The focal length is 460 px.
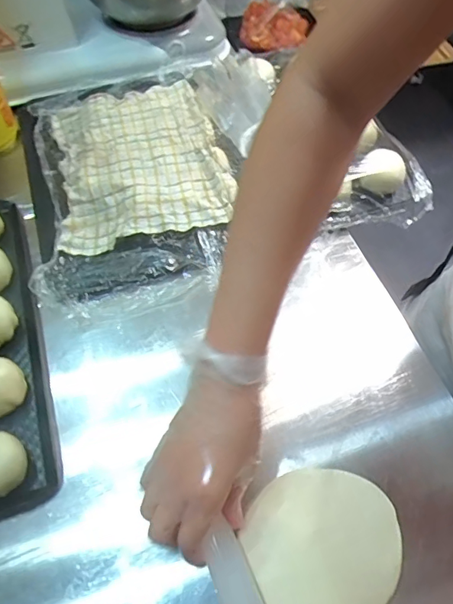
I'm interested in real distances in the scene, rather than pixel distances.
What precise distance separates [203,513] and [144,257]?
261 mm

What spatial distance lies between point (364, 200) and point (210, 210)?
0.174m

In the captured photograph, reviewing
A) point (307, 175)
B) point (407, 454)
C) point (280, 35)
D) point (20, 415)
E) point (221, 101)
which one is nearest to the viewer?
point (307, 175)

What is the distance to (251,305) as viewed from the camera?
1.084ft

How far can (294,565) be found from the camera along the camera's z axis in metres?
0.340

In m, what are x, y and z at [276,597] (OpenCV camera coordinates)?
(0.036, 0.211, 0.330)

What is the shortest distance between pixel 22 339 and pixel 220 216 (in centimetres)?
23.5

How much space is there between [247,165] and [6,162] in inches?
18.93

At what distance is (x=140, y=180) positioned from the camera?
0.527 m

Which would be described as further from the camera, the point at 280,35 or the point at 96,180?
the point at 280,35

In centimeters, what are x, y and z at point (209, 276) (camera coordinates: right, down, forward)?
(-1.8, -2.7, 48.2)

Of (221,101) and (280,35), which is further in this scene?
(280,35)

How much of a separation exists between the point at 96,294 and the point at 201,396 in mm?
195

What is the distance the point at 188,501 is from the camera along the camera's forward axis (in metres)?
0.307

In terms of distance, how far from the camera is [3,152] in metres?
0.632

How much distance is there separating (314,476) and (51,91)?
619 millimetres

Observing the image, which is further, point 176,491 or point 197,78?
point 197,78

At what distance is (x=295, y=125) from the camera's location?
29.4cm

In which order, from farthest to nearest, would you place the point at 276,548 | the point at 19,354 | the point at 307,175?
the point at 19,354 → the point at 276,548 → the point at 307,175

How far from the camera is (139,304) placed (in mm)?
468

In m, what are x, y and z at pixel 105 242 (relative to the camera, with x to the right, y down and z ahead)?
(-0.134, -0.066, 0.510)

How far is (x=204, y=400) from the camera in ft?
1.041

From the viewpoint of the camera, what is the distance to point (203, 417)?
31.5 cm
